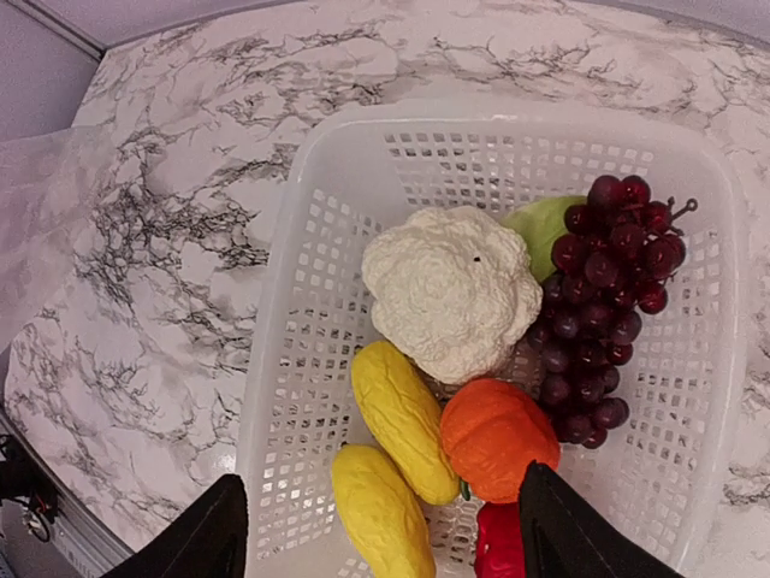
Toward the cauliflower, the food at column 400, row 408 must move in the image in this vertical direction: up.
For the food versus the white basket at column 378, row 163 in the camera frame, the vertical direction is down.
